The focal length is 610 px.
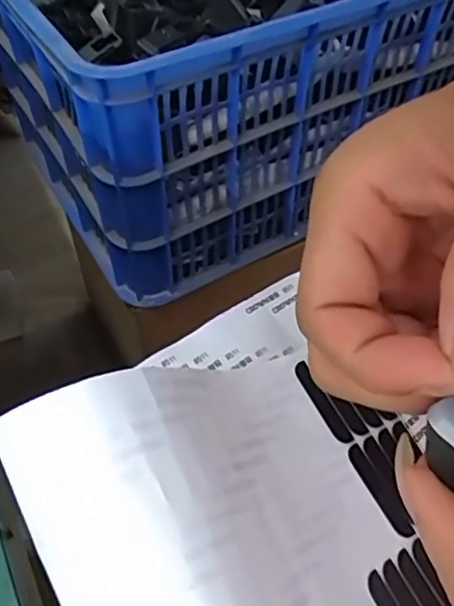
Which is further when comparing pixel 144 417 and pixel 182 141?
pixel 182 141

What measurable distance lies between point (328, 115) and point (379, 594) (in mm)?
502

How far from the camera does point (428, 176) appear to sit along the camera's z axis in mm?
159

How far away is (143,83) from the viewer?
0.46 m

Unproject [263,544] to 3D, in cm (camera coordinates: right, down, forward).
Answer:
(1.1, 7.4, 19.5)

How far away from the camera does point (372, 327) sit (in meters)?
0.16

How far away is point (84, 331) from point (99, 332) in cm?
2.7

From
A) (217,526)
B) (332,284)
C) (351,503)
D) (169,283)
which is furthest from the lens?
(169,283)

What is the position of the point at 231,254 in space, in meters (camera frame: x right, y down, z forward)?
(0.005, -0.056, 0.695)

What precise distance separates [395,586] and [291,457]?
0.182ft

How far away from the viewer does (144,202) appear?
1.850ft

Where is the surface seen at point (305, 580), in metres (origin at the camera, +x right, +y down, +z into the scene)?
(0.025, 0.087, 0.200)

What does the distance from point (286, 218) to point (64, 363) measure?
0.56m

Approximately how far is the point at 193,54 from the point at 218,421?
1.105ft

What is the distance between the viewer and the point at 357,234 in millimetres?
161

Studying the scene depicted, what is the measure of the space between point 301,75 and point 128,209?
0.20m

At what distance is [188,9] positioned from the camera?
575 millimetres

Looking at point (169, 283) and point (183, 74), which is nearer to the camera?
point (183, 74)

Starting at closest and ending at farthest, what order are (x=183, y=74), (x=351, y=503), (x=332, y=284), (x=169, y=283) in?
(x=332, y=284) → (x=351, y=503) → (x=183, y=74) → (x=169, y=283)

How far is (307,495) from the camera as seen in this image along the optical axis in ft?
0.74

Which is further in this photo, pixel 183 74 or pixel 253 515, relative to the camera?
pixel 183 74

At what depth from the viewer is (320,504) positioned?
0.23 metres

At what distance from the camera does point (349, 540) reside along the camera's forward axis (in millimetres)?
224
